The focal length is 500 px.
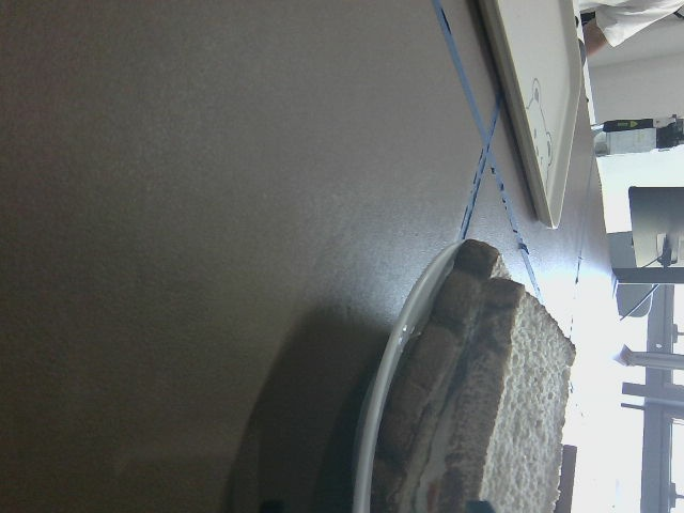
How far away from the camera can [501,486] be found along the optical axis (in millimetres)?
201

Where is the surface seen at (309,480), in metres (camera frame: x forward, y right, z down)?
(0.187, -0.012, 0.083)

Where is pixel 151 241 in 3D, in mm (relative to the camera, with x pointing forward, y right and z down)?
(130, -50, -5)

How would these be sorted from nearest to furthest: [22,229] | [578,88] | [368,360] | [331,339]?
[22,229]
[331,339]
[368,360]
[578,88]

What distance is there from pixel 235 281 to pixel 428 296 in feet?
0.283

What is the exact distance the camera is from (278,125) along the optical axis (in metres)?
0.170

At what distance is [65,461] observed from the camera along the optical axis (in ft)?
0.367

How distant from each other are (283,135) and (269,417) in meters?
0.097

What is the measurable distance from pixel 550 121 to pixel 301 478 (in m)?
0.473

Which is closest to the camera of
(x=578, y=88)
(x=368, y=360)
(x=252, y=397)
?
(x=252, y=397)

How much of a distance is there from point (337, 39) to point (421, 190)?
9.5 cm

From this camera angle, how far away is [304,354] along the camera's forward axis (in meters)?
0.183

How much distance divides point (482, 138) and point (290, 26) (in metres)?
0.207

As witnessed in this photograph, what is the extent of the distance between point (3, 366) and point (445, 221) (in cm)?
23.5

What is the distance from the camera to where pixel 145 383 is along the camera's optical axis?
0.129 m

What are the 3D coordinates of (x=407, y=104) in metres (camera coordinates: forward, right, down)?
(0.250, 0.033, -0.078)

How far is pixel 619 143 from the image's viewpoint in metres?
1.010

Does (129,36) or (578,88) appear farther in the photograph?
(578,88)

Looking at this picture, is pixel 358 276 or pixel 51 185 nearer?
pixel 51 185

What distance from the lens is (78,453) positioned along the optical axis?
11.4 cm

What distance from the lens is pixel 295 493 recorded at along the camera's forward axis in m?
0.180

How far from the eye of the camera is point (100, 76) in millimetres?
118

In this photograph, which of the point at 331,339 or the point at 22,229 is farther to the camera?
the point at 331,339
